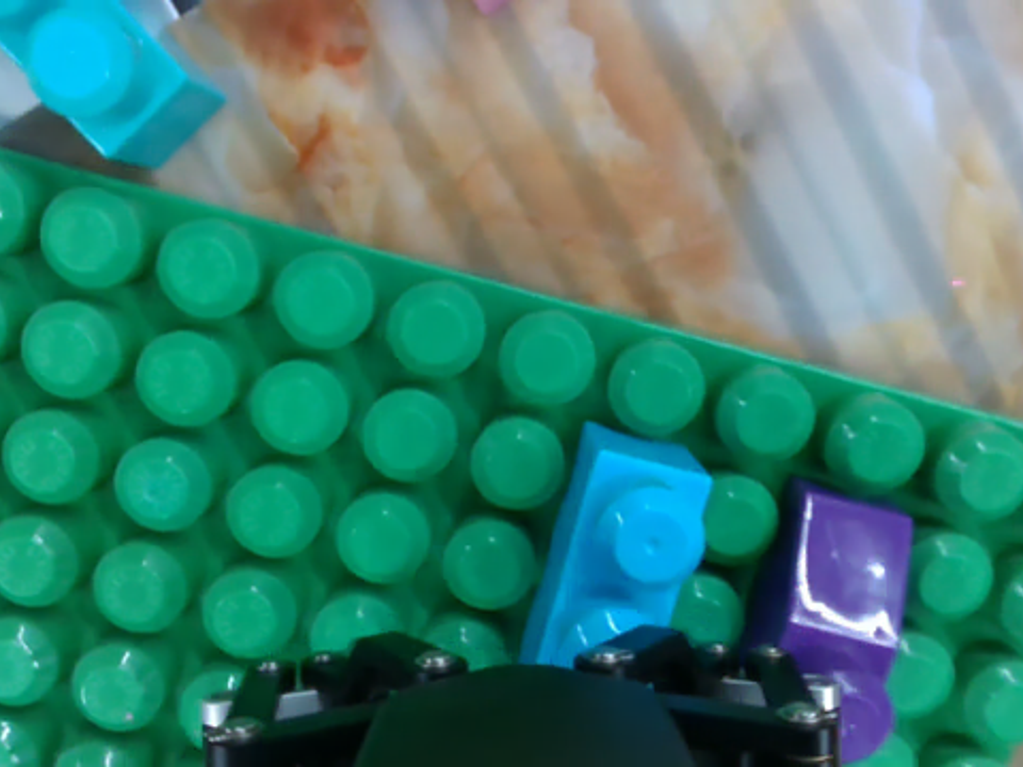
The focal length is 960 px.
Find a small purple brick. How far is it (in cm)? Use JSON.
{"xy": [840, 580], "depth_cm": 26.2}
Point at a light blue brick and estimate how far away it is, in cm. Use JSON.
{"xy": [614, 542], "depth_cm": 23.6}
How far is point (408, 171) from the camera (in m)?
0.296
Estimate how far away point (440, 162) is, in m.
0.296
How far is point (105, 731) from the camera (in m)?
0.289
